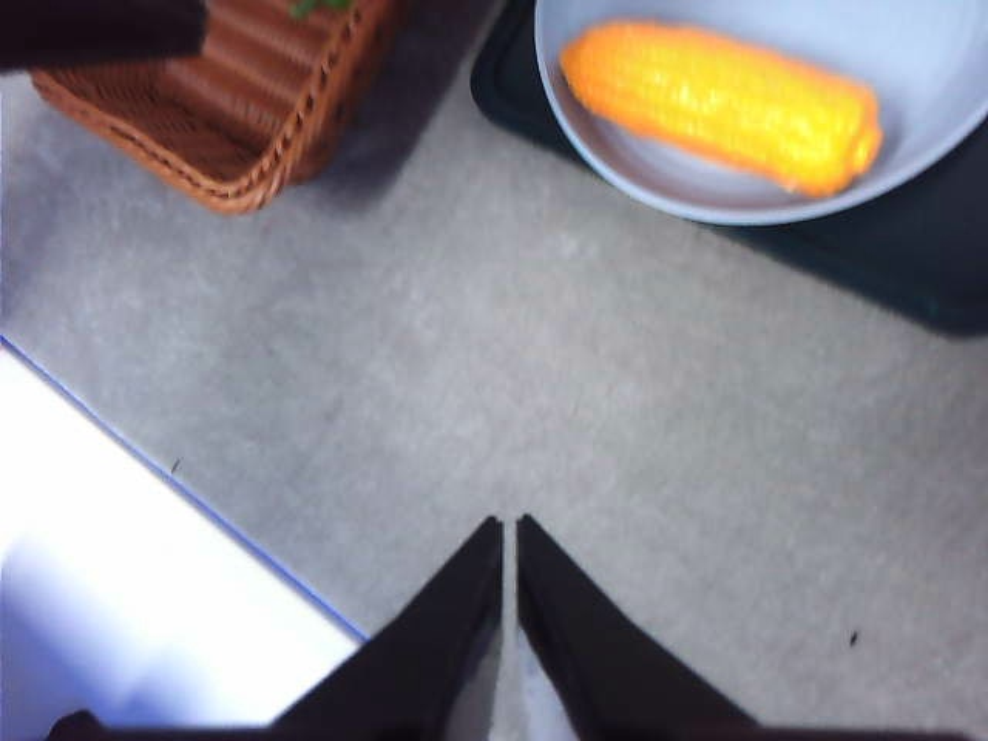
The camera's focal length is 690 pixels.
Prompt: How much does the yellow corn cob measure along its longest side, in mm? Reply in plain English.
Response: It comes to about 132 millimetres.

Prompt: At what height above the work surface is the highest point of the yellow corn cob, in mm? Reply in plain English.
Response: It reaches 49 millimetres.

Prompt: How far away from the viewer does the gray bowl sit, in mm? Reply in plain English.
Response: 285 millimetres.

